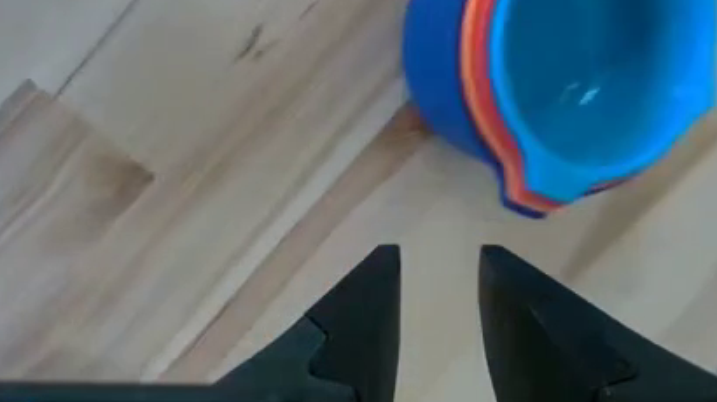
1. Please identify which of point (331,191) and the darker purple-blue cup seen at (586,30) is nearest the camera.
The darker purple-blue cup seen at (586,30).
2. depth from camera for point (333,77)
Around 19 centimeters.
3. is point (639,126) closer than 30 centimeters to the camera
Yep.
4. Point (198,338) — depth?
Around 20 centimeters.
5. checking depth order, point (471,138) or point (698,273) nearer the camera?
Point (471,138).
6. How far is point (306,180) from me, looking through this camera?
Around 19 centimeters.
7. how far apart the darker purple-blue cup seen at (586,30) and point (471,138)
Around 5 centimeters.
